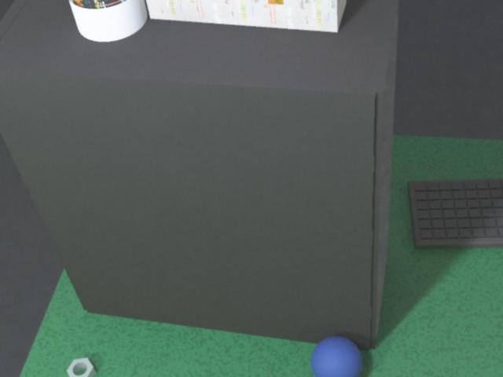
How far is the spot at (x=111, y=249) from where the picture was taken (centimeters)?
100.4

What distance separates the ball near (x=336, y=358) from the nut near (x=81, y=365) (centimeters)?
35.8

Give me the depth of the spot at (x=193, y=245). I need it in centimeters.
95.7

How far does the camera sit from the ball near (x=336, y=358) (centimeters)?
97.9

